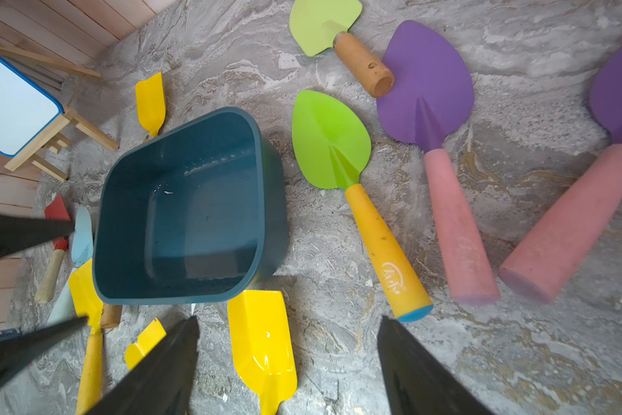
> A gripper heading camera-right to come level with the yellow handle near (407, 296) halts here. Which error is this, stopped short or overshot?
stopped short
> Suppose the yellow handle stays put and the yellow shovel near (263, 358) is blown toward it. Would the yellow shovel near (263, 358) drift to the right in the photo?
yes
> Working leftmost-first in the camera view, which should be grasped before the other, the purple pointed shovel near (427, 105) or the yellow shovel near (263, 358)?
the yellow shovel
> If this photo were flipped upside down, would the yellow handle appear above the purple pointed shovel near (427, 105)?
yes
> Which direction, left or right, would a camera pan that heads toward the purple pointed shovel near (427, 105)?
right
